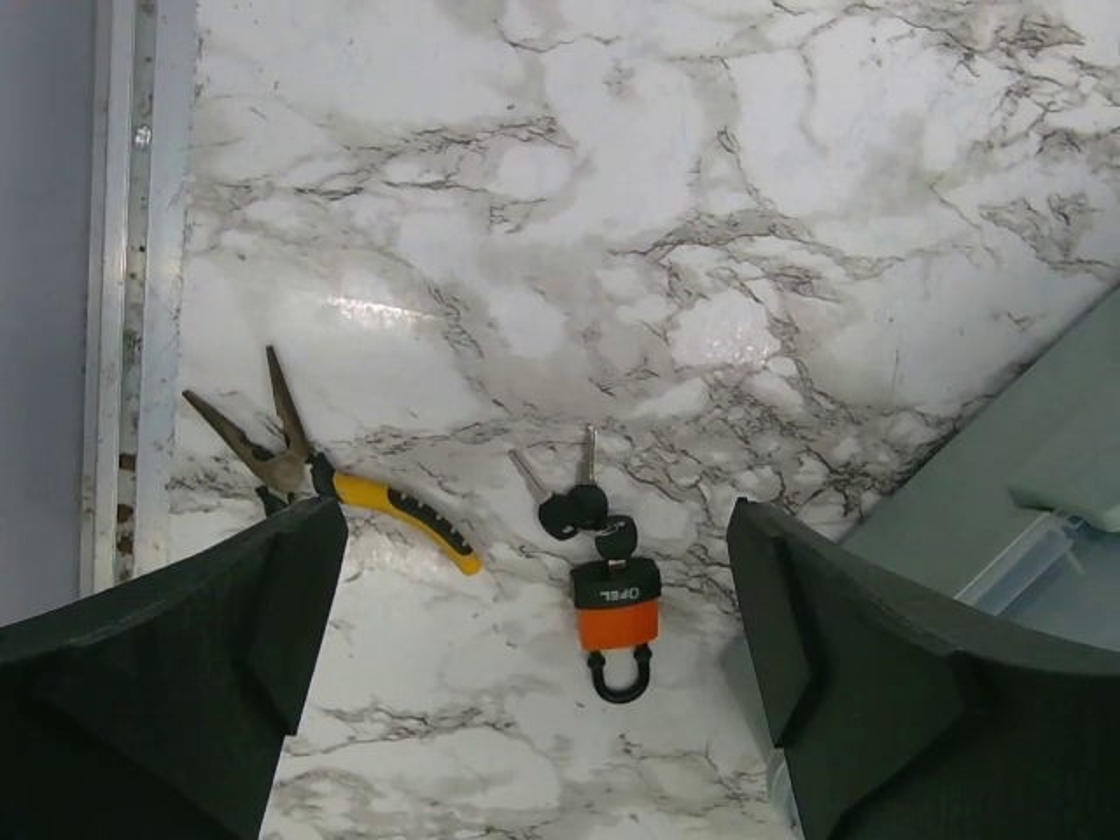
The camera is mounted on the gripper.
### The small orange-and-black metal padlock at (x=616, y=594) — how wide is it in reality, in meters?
Approx. 0.041m

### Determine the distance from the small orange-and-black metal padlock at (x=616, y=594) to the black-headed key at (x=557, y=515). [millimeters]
Approx. 50mm

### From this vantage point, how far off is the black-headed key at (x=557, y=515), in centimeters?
Approx. 35.6cm

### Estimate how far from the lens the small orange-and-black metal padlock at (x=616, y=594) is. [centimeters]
Approx. 34.9cm

